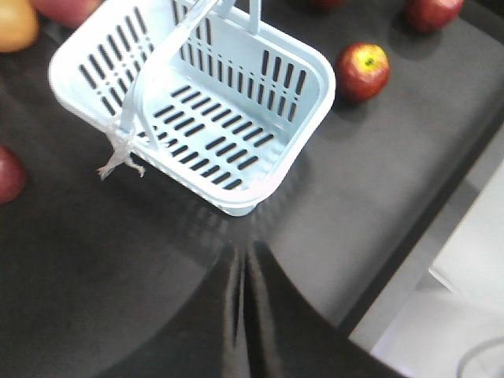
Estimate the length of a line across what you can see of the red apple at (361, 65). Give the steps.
Physical size: about 7.3 cm
Opposite edges: (356, 43), (368, 98)
Apparent size = sqrt((368 - 356)^2 + (98 - 43)^2) = 56 px
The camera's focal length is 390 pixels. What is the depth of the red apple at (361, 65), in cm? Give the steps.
Distance = focal length * physical size / apparent size = 390 * 7.3 / 56 = 50.8 cm
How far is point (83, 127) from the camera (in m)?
0.554
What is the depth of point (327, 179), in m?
0.526
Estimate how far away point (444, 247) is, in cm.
48.8
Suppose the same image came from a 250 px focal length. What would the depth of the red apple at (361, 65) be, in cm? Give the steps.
Distance = focal length * physical size / apparent size = 250 * 7.3 / 56 = 32.6 cm
